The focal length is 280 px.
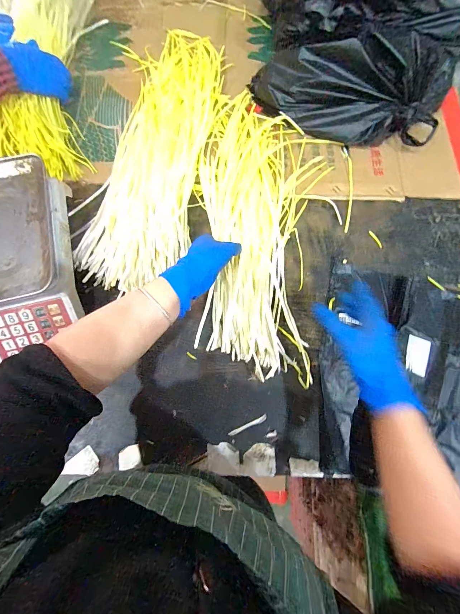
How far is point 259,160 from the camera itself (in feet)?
1.74

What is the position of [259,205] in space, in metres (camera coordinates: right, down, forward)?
(0.055, -0.187, 0.514)

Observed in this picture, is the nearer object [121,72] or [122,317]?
[122,317]

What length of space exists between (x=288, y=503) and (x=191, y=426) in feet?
3.20

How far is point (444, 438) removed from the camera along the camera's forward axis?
44.8cm

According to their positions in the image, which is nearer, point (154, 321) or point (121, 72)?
point (154, 321)

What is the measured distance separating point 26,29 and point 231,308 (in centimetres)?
71.8

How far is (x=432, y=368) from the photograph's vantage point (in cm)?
47.0

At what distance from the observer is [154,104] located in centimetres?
51.9

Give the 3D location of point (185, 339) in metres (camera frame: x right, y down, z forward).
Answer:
(-0.078, 0.058, 0.488)

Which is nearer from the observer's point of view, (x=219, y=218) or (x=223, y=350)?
(x=223, y=350)

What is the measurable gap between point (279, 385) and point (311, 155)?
1.531ft

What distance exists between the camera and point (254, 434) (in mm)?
455

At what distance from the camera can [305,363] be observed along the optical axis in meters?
0.47

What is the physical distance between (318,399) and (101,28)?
947 millimetres

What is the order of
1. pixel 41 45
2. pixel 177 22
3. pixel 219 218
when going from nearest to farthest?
pixel 219 218 < pixel 41 45 < pixel 177 22

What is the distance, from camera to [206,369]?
48.2cm

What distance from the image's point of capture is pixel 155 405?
46.5 cm

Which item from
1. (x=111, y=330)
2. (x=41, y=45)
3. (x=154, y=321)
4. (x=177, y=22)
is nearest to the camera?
(x=111, y=330)

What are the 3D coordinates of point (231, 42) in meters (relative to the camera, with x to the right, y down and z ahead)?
(0.004, -0.608, 0.642)

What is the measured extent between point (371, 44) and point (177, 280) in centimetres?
57.7

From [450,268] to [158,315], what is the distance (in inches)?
21.08

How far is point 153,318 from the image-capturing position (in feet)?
1.10
